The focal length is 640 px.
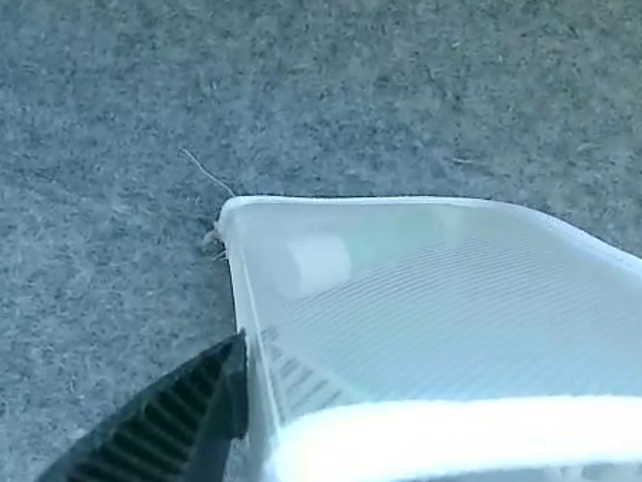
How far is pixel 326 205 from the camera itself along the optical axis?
0.28m

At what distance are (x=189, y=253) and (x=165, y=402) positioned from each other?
0.536ft

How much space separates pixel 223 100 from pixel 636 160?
180mm

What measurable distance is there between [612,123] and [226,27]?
6.77 inches

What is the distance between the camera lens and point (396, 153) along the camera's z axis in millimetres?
280

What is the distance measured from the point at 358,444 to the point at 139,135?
0.21m

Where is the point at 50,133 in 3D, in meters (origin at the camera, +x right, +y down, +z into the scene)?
(-0.113, -0.045, 0.264)

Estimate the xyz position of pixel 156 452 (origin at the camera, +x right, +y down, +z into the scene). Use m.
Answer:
(-0.024, 0.031, 0.094)

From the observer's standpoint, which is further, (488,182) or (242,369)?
(488,182)

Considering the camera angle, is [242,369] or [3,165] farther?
[3,165]

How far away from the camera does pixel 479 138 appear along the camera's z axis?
286 mm

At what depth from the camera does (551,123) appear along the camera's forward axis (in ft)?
0.95

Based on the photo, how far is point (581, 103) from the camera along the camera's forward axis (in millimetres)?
293

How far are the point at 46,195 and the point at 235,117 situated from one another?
85 millimetres

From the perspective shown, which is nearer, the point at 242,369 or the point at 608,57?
the point at 242,369

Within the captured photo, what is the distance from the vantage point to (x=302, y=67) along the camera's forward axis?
0.28 metres

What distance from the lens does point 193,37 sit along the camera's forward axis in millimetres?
276

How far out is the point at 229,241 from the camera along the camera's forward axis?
10.03 inches

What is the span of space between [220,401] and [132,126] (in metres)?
0.18

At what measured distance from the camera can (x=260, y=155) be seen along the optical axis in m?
0.27

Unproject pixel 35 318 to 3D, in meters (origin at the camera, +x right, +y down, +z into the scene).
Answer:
(-0.116, 0.031, 0.255)
